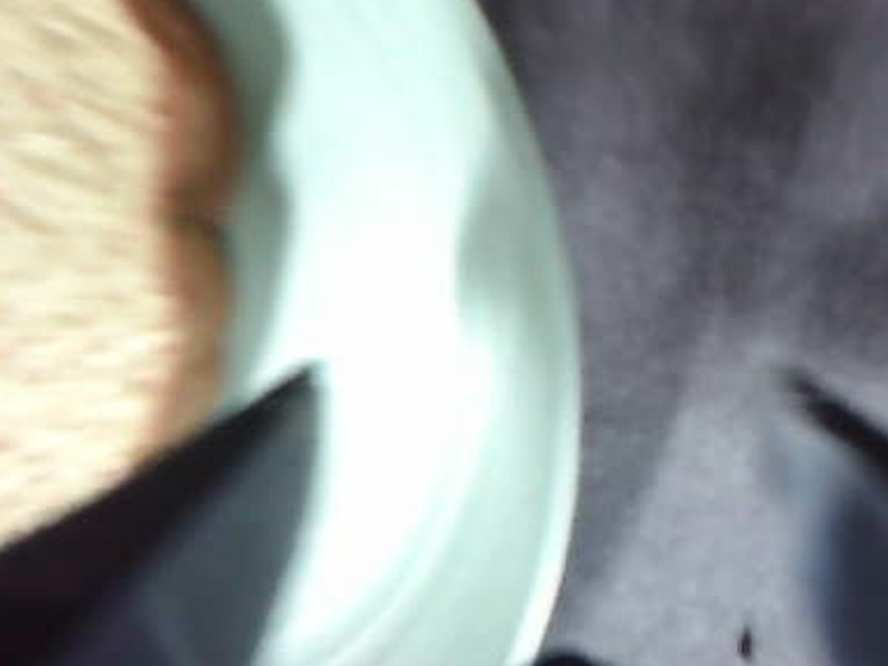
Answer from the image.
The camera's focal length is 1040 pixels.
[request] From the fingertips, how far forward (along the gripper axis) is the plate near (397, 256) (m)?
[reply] 0.030 m more.
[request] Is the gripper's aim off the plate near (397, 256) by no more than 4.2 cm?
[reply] yes
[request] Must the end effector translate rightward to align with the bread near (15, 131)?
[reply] no
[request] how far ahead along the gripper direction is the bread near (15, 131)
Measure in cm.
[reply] Close to 2.9 cm.
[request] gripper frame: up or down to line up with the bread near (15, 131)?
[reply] It's up.
